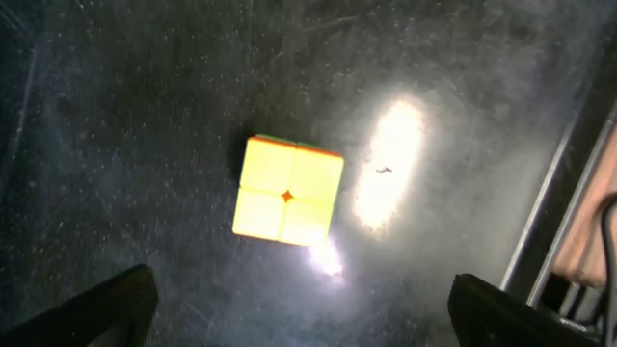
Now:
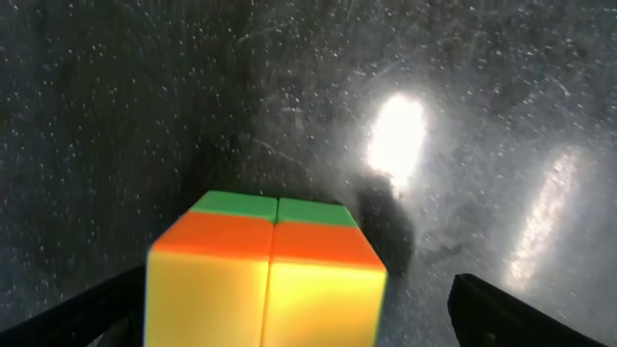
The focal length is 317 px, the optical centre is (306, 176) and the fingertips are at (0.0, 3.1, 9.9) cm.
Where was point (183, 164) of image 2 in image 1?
[245, 120]
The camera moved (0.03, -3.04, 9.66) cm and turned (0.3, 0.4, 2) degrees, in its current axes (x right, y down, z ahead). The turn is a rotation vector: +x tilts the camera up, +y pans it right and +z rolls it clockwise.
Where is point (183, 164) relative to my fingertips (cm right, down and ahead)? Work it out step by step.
In image 1: (245, 120)
Lens distortion: small
Corrected for the turn = (245, 120) rotated by (-0.3, -0.4, -2) degrees = (241, 124)
Parallax in x = 241 - 183 = 58 px
Pixels from centre = 241 - 306 = -65 px
Depth = (focal length × move right - pixels from centre × move ahead) / parallax = (317 × 0.03 - (-65) × 9.66) / 58 = (9.51 - (-627.9)) / 58 = 637.41 / 58 = 11.0 cm
Right of the camera = (x - centre x) × depth / focal length = (183 - 306) × 11.0 / 317 = -4.3 cm
Down from the camera = (y - centre y) × depth / focal length = (164 - 176) × 11.0 / 317 = -0.4 cm
Offset = (right, down, depth) - fingertips = (-4.3, -0.4, 11.0) - (0.0, 3.1, 9.9) = (-4.3, -3.5, 1.1) cm
Between the fingers? no
